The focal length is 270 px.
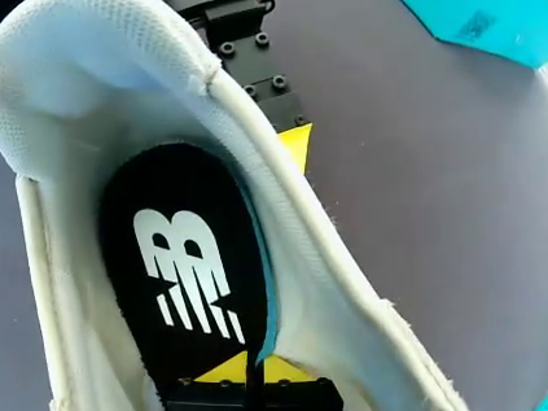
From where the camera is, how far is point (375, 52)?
0.588ft

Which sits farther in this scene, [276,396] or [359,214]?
[359,214]

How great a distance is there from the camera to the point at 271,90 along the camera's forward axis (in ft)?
0.31

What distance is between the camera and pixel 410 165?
158mm

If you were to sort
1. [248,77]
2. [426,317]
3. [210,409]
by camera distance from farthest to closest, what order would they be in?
1. [426,317]
2. [248,77]
3. [210,409]

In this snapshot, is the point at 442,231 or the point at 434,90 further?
the point at 434,90

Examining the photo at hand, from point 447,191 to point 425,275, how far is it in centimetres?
6.0

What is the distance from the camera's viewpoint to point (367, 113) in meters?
0.16

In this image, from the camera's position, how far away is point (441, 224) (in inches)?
5.97

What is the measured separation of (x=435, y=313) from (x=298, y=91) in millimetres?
161

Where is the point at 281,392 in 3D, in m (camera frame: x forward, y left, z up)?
(0.072, -0.003, -0.059)

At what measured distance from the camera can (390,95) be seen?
170 mm

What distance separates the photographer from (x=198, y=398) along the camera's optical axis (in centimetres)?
6.7

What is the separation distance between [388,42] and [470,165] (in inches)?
4.64

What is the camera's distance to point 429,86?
0.18m

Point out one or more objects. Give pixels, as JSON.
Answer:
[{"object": "black insole", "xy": [179, 266]}]

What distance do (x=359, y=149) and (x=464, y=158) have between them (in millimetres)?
92

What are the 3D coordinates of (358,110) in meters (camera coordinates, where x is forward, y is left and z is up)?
(0.162, -0.054, 0.062)
